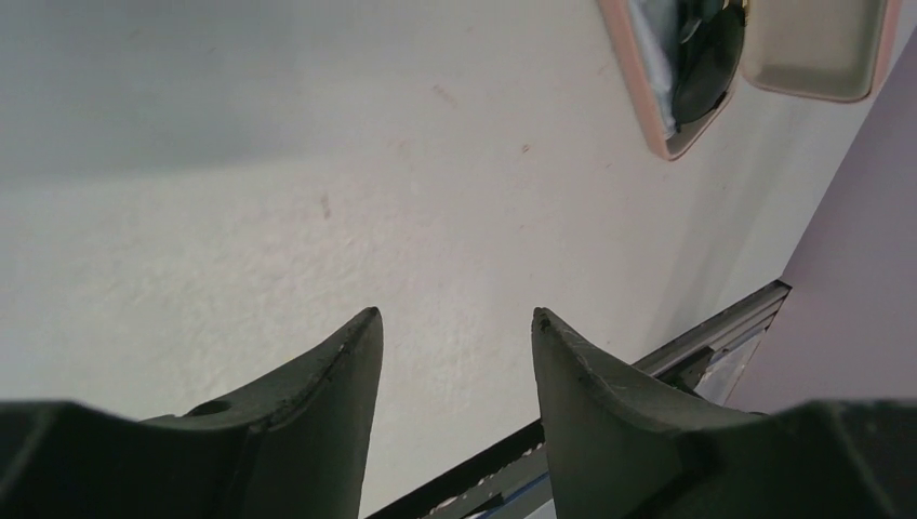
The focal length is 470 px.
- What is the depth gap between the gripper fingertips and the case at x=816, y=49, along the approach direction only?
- 16.1 centimetres
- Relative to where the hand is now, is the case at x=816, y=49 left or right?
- right
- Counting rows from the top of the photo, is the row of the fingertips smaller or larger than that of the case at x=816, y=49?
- larger
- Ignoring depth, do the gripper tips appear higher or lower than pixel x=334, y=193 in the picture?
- lower
